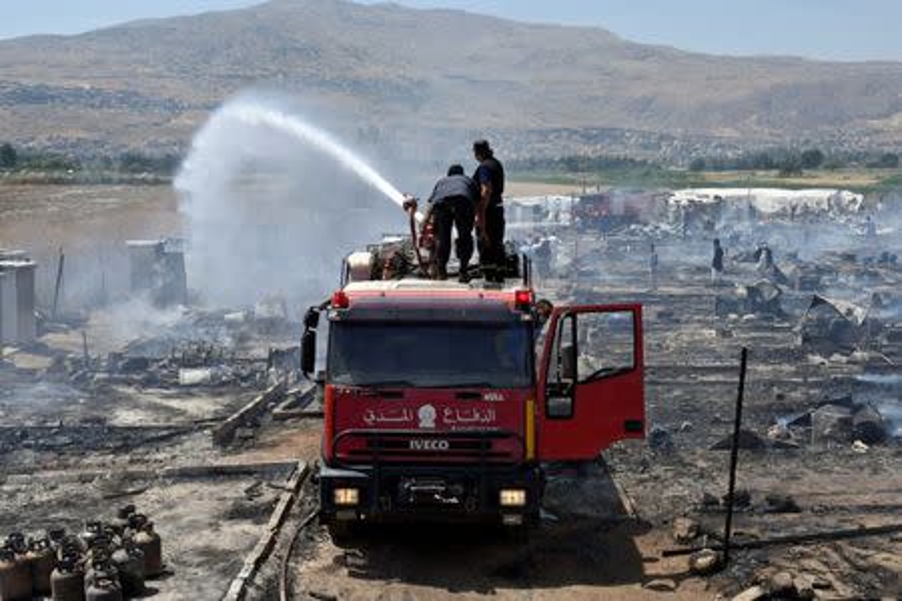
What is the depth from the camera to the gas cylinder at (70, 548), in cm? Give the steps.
Edges: (56, 548), (83, 548)
Physical size across the line of sight ≈ 25.2 cm
Size in the image = 83 - 56 = 27 px
Focal length ≈ 1160 px
Distance from the camera = focal length × physical size / size in the image = 1160 × 25.2 / 27 = 1082.7 cm
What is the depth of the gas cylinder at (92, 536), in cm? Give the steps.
Edges: (90, 520), (90, 548)
Physical size across the line of sight ≈ 27.7 cm
Size in the image = 548 - 520 = 28 px
Distance from the camera = focal length × physical size / size in the image = 1160 × 27.7 / 28 = 1147.6 cm
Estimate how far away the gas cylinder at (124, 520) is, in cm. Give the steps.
Edges: (131, 504), (118, 532)
Physical size across the line of sight ≈ 31.3 cm
Size in the image = √((131 - 118)² + (532 - 504)²) = 31 px
Distance from the camera = focal length × physical size / size in the image = 1160 × 31.3 / 31 = 1171.2 cm
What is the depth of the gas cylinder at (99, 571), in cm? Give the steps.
Edges: (110, 554), (86, 586)
Physical size across the line of sight ≈ 34.9 cm
Size in the image = √((110 - 86)² + (586 - 554)²) = 40 px
Distance from the camera = focal length × physical size / size in the image = 1160 × 34.9 / 40 = 1012.1 cm
